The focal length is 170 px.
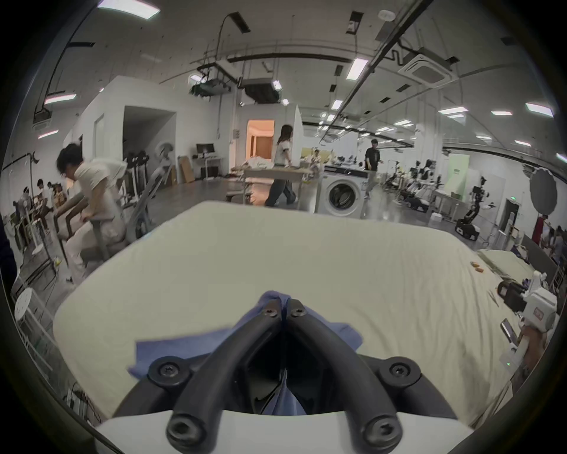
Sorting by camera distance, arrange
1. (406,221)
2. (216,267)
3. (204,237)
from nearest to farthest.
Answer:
(216,267) → (204,237) → (406,221)

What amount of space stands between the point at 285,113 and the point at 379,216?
17.758 feet

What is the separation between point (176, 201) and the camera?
294.8cm

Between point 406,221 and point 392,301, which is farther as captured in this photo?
point 406,221

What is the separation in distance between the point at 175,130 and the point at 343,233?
557.4 centimetres

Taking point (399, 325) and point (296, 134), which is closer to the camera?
point (399, 325)

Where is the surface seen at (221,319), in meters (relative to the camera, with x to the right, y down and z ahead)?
(-0.144, 0.214, 0.332)

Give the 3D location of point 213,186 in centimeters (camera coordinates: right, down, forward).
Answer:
(-203.1, -118.0, 443.5)

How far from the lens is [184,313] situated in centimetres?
32.5

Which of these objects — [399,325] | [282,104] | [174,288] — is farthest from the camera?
[282,104]

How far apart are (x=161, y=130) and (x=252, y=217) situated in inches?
221.78

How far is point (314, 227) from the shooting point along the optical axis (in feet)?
2.776

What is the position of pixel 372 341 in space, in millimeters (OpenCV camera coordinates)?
(204, 262, 292)

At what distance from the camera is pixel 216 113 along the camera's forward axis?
525.1 cm

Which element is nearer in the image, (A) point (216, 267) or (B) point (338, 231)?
(A) point (216, 267)

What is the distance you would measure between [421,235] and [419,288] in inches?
24.25

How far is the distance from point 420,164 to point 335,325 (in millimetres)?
6447

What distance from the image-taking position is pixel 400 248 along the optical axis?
0.695 meters

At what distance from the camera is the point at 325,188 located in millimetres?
2005

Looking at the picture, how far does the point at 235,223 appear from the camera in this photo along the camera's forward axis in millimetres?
817

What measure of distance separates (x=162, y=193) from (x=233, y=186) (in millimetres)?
1975

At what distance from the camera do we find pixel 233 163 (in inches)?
255.27

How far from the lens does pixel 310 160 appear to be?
660.3 cm
